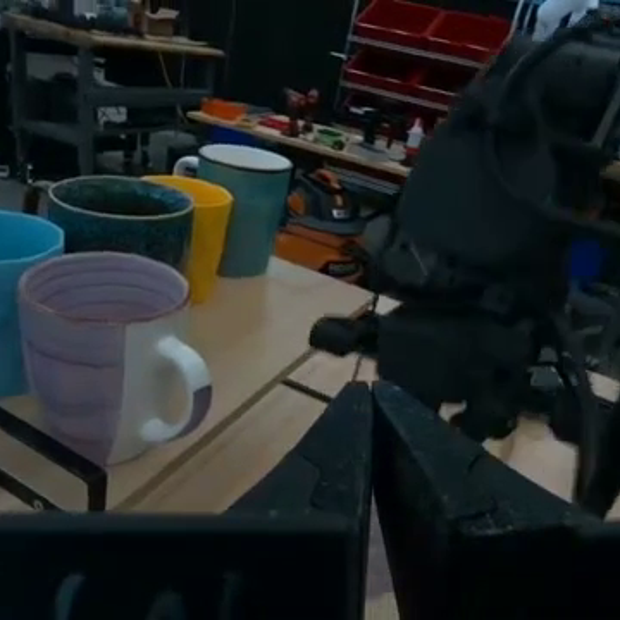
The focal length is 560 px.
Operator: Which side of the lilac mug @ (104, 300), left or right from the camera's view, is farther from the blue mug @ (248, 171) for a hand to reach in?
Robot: left
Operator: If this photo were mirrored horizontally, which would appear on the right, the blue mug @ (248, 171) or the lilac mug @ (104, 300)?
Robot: the lilac mug
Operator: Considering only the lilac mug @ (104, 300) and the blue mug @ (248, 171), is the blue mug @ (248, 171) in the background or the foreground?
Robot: the background
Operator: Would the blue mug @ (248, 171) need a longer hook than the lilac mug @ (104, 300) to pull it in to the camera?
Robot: yes
